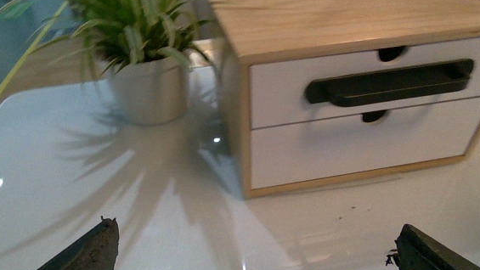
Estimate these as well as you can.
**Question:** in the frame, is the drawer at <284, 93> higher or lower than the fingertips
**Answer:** higher

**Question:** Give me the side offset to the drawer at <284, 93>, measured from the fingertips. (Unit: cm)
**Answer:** 5.9 cm right

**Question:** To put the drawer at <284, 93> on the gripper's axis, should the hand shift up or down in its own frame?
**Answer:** down

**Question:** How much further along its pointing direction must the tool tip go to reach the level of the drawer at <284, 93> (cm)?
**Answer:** 29.0 cm

